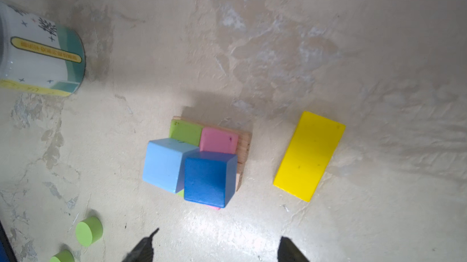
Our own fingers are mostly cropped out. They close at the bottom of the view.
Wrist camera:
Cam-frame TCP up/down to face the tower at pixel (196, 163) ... up
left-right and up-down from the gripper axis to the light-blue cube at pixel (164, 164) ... left by 3.5 cm, up by 1.2 cm
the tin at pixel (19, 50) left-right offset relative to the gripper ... left by 17.9 cm
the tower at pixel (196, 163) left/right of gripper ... left
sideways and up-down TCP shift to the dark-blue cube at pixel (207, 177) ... left by 0.4 cm, up by 1.1 cm
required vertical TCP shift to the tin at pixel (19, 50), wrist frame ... up by 7.8 cm
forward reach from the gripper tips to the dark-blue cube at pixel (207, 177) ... 4.2 cm
